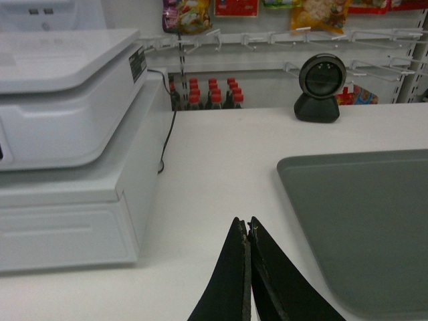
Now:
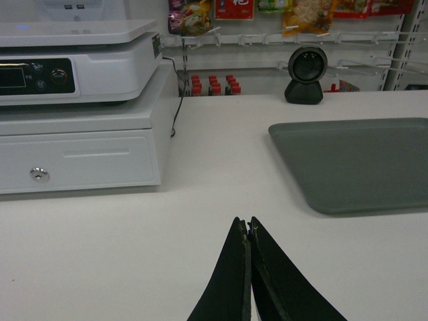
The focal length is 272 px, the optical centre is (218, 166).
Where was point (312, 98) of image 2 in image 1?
[327, 116]
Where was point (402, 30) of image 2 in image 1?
[424, 27]
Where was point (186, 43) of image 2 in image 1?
[182, 44]
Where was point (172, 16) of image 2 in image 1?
[167, 13]
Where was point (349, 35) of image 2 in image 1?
[364, 32]
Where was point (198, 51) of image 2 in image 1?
[196, 52]
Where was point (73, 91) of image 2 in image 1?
[1, 156]
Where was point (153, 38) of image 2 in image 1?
[132, 57]
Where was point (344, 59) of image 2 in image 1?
[357, 60]
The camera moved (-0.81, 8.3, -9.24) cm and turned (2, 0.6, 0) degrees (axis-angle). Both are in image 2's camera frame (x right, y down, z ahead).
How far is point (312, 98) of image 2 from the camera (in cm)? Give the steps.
Match in image 1: (327, 116)
Lens distortion: small
Corrected for the turn = (327, 116) rotated by (-2, -0.6, 0) degrees = (323, 126)
Disparity in y = 126 - 98 = 28 px
Pixels from centre = 126 - 166 = -40 px
Depth = (focal length × move down - pixels from centre × move ahead) / disparity = (272 × 8.3 - (-40) × (-9.24)) / 28 = (2257.6 - 369.6) / 28 = 1888 / 28 = 67.4 cm
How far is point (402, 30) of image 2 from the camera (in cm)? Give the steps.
Match in image 1: (424, 27)
Lens distortion: small
Corrected for the turn = (424, 27) rotated by (-2, -0.6, 0) degrees = (416, 40)
Disparity in x = 416 - 402 = 14 px
Pixels from centre = 416 - 218 = 198 px
Depth = (focal length × move right - pixels from centre × move ahead) / disparity = (272 × (-0.81) - 198 × (-9.24)) / 14 = (-220.32 - (-1829.52)) / 14 = 1609.2 / 14 = 114.9 cm
